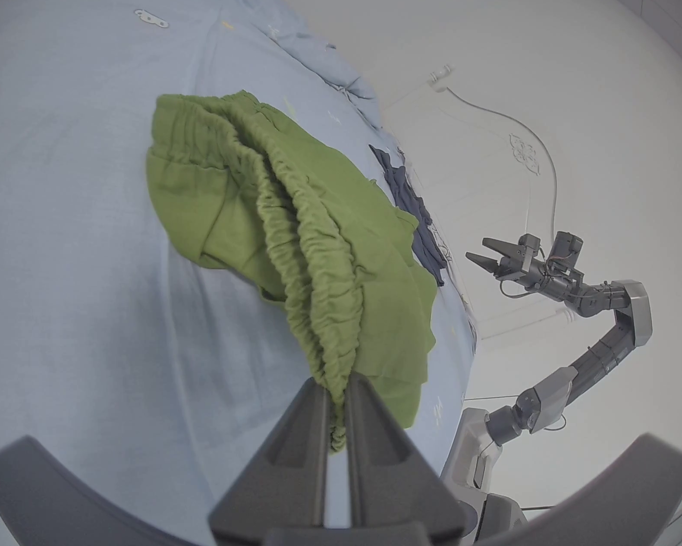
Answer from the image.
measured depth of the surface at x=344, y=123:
510mm
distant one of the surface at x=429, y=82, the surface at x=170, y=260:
The surface at x=429, y=82
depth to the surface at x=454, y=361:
501mm
